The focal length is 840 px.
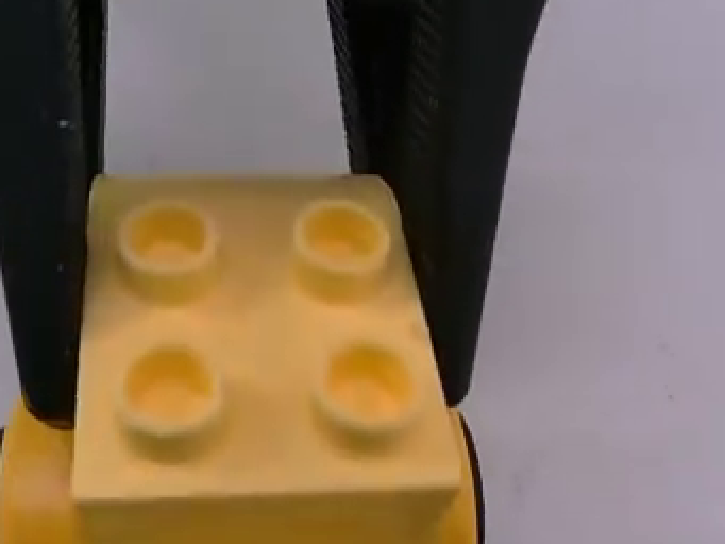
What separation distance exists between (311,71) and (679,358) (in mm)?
111

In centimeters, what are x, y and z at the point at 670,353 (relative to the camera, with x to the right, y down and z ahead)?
(5.6, 1.5, 16.0)

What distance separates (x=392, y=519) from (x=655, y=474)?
82 millimetres

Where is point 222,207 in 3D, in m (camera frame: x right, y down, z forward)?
(-0.014, -0.007, 0.085)

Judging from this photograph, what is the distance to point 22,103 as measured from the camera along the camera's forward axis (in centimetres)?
7.0

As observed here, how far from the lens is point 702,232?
186 millimetres

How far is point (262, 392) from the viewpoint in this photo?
7.3 cm

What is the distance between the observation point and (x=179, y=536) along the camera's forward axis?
0.226ft

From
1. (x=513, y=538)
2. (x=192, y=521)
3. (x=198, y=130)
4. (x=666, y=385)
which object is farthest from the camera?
(x=198, y=130)

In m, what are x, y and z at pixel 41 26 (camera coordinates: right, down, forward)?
(-0.027, -0.021, 0.070)

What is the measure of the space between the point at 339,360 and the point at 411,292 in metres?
0.010

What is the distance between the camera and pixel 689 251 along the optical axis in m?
0.181

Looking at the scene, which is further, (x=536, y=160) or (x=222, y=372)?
(x=536, y=160)

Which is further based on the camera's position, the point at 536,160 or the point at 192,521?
the point at 536,160

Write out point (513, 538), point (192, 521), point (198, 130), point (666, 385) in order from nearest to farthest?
point (192, 521) → point (513, 538) → point (666, 385) → point (198, 130)

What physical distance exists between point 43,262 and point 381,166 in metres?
0.047

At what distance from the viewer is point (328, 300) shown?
3.14 inches

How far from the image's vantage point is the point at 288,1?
9.35 inches

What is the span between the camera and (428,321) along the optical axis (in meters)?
0.085

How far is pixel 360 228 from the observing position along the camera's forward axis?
0.279 ft

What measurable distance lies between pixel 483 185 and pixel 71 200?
0.039m

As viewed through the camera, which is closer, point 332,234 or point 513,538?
point 332,234

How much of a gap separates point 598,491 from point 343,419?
0.264 ft
